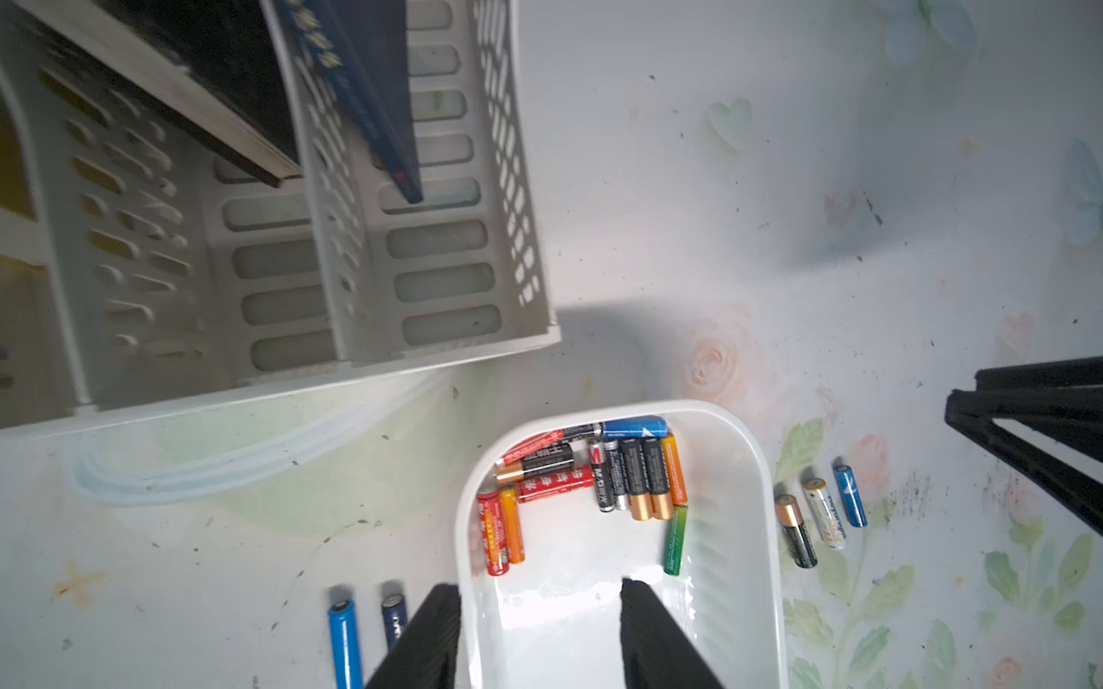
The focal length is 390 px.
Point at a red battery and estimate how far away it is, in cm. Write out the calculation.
Location: (560, 482)
Edges: (518, 492), (592, 474)
Size in the image = sqrt((592 - 518)^2 + (492 - 474)^2) = 76 px
Physical size ≈ 4.6 cm
Depth = focal length * physical size / size in the image = 390 * 4.6 / 76 = 23.6 cm
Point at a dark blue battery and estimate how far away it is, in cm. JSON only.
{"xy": [396, 604], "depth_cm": 22.2}
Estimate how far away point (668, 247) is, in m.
0.26
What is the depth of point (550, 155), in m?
0.24
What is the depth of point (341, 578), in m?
0.23
